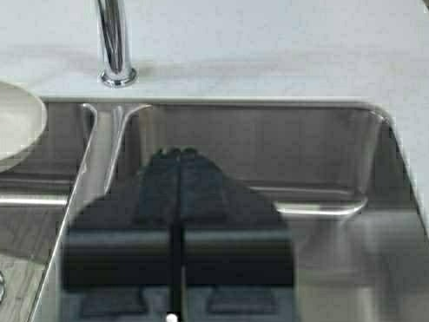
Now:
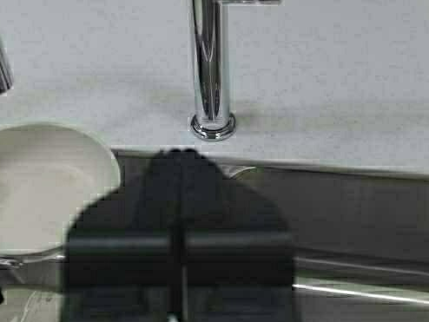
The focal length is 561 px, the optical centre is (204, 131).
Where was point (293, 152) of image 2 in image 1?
[180, 91]
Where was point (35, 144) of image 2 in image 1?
out of view
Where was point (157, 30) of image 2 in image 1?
[75, 16]
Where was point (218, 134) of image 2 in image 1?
[122, 82]
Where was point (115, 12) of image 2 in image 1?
[40, 4]
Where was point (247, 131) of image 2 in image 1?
[145, 79]
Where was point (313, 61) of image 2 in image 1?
[199, 32]
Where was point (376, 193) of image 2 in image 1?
[244, 120]
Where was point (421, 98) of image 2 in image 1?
[280, 54]
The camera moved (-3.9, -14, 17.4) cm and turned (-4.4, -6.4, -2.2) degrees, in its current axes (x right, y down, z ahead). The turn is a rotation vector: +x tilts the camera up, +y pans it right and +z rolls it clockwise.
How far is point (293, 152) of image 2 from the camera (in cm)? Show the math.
In image 1: (180, 91)
Lens distortion: small
Without the rotation = (180, 91) rotated by (4.4, 6.4, 2.2) degrees = (245, 48)
Disparity in y = 48 - 152 = -104 px
Pixels from centre = 48 - 131 = -83 px
Depth = (focal length · move down - pixels from centre · move ahead) / disparity = (561 · (-14) - (-83) · 17.4) / (-104) = (-7854 - (-1444.2)) / (-104) = -6409.8 / (-104) = 61.6 cm
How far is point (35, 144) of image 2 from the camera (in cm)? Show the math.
In image 1: out of view, so can't triangulate
Estimated depth ≈ 56.0 cm
